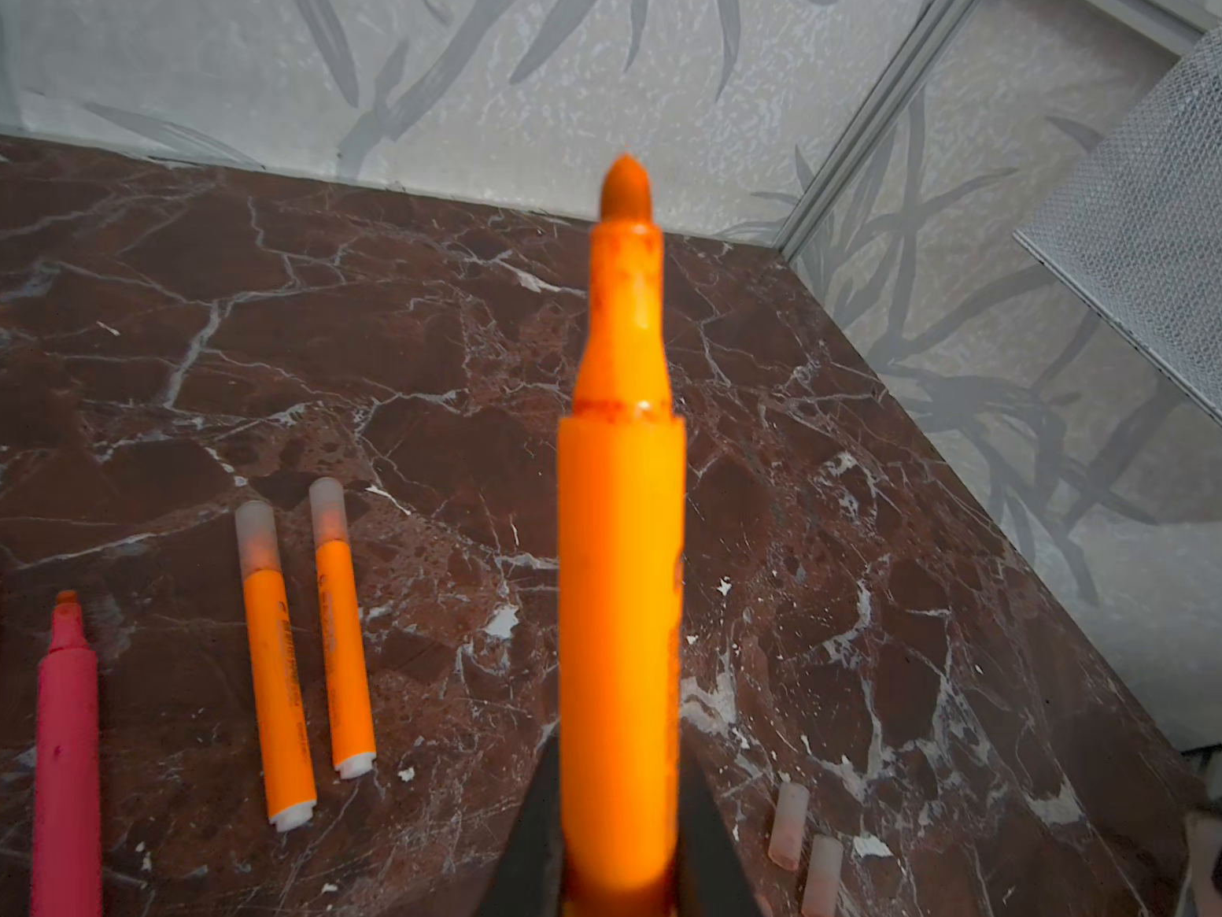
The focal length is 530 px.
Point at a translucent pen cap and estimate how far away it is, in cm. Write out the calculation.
Position in the image: (254, 515)
Edge pixels: (251, 502), (261, 570)
Size in pixels = sqrt((261 - 251)^2 + (570 - 502)^2) = 69 px
True size ≈ 3.3 cm
Distance = focal length * true size / size in pixels = 530 * 3.3 / 69 = 25.3 cm
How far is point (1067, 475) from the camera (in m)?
0.594
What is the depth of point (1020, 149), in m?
0.587
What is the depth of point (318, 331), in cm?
34.0
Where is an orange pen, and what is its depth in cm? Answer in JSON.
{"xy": [622, 440], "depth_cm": 5.5}
